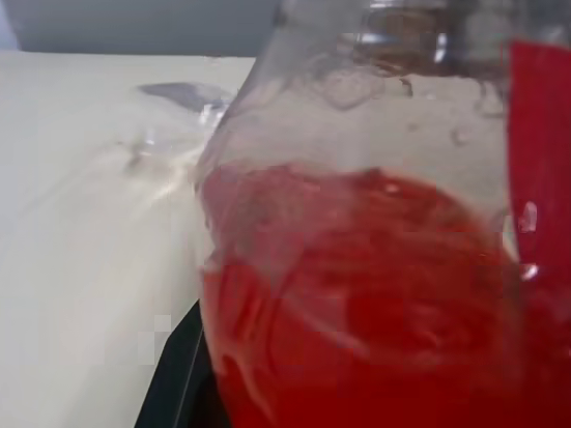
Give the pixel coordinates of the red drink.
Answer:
(366, 309)

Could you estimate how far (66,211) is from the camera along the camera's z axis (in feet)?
0.950

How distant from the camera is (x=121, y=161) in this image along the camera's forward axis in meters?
0.338

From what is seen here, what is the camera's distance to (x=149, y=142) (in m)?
0.354

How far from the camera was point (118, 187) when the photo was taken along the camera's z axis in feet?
1.020

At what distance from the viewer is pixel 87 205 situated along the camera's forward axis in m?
0.294

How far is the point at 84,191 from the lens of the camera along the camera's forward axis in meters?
0.309

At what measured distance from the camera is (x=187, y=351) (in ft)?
0.218

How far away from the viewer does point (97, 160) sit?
1.125ft
